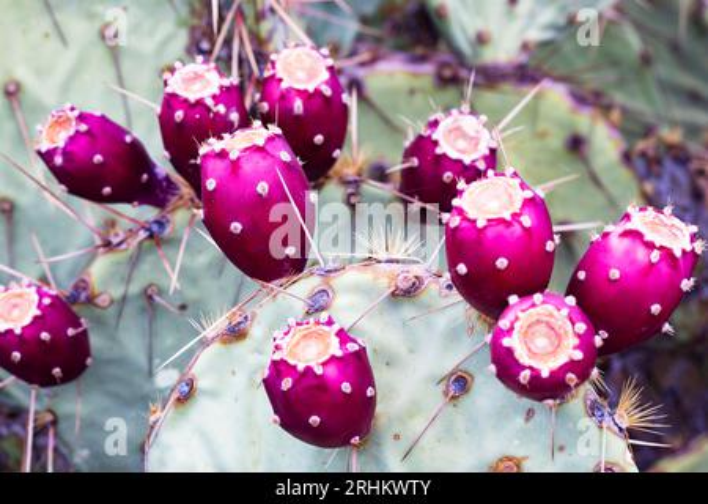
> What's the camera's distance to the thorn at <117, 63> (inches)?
30.8 in
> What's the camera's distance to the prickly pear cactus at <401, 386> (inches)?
24.5 in
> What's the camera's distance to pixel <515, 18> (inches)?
34.6 in
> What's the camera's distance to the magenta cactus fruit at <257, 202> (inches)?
24.5 in
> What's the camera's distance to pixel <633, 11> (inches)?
40.2 in
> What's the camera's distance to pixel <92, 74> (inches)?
30.8 in
